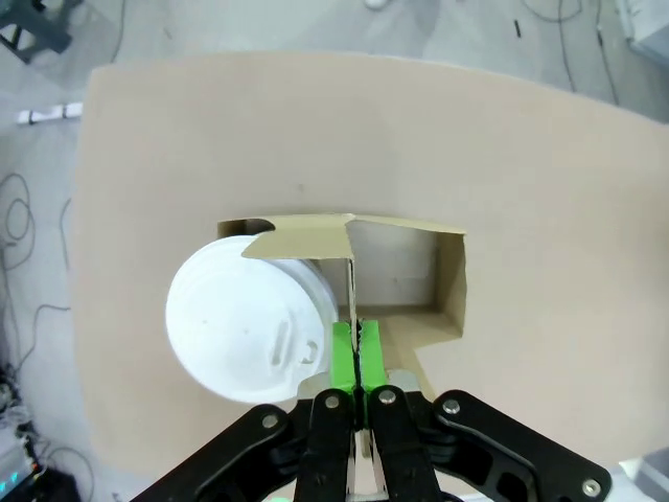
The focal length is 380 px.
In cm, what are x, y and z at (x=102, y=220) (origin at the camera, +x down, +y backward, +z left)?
(-4.9, -44.2, 31.0)

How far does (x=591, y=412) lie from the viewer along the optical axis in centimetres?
46.2

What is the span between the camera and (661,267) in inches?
17.66

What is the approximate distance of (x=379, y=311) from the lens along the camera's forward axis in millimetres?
447

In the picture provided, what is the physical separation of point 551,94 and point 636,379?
47.0 centimetres

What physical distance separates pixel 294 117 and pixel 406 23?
116.5 centimetres

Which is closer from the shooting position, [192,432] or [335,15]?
[192,432]

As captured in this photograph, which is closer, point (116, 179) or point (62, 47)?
point (116, 179)

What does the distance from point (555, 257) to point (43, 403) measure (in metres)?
2.093

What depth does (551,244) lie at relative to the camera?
0.446 meters

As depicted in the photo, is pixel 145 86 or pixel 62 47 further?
pixel 62 47

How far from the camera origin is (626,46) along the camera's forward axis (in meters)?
1.256

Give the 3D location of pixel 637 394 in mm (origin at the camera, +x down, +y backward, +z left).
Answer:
(233, -461, -510)

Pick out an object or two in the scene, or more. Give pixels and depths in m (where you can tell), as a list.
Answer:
- carrier [446,283]: 0.439 m
- cup [245,328]
- empty pocket [404,276]: 0.448 m

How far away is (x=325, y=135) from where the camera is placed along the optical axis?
436 mm

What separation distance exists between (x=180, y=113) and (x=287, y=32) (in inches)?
42.77

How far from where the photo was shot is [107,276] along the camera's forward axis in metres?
0.446

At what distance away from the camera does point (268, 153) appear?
17.22 inches
